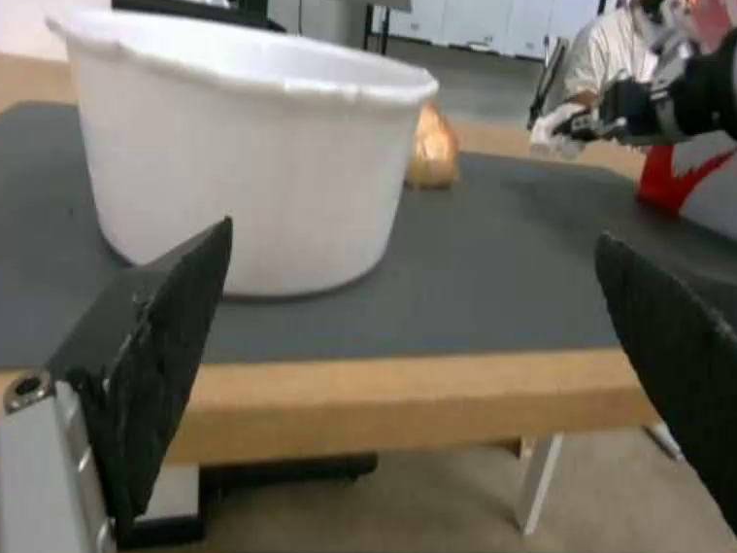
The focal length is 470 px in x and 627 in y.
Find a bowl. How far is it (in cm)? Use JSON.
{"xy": [241, 151], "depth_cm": 22.9}
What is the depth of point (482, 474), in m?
1.336
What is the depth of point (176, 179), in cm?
23.4
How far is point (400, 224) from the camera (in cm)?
39.9
